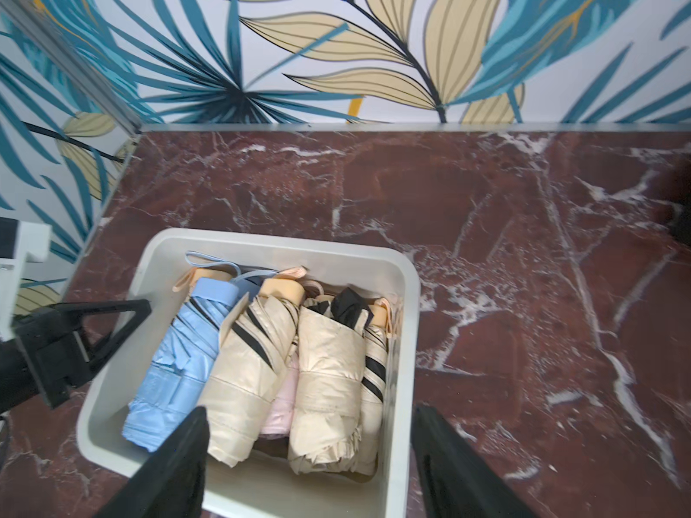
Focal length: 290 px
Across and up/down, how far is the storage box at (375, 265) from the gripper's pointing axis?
right 60 mm / down 47 mm
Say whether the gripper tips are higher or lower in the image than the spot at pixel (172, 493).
higher
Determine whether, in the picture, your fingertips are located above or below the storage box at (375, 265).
below
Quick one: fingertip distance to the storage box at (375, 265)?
203 mm
